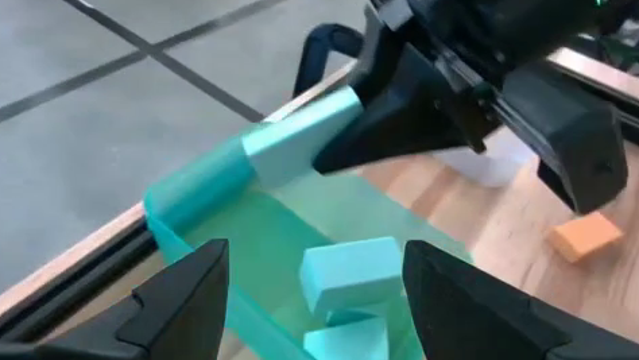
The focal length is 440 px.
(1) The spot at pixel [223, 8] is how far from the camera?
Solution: Roughly 2328 millimetres.
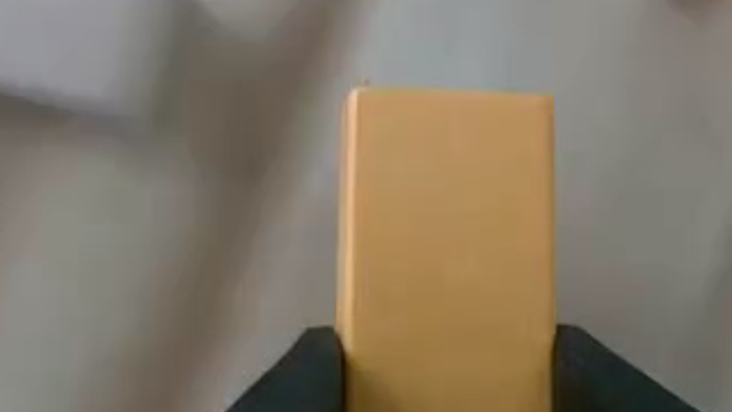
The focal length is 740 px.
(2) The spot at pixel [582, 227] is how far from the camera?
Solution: Roughly 152 millimetres.
